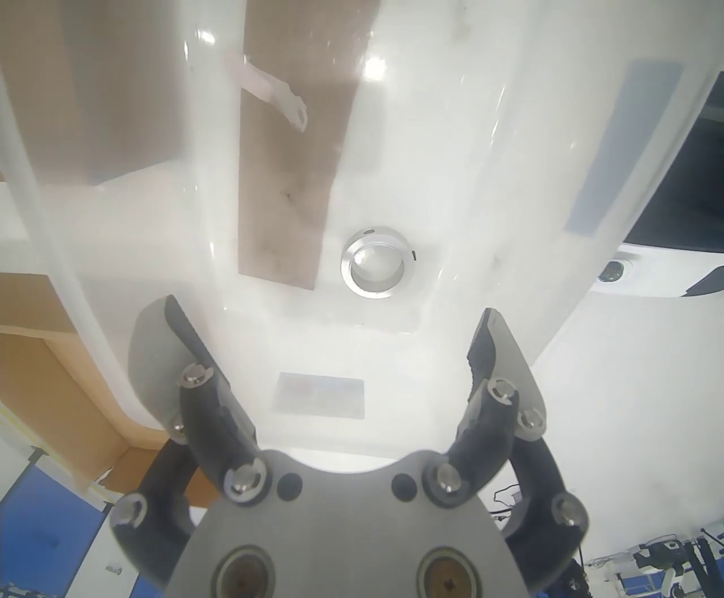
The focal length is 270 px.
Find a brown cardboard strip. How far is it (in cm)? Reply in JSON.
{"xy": [293, 169], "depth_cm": 16.2}
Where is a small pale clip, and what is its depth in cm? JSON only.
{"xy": [276, 100], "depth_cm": 14.2}
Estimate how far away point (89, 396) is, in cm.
33.1
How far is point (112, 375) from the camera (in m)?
0.135
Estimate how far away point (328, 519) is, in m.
0.054
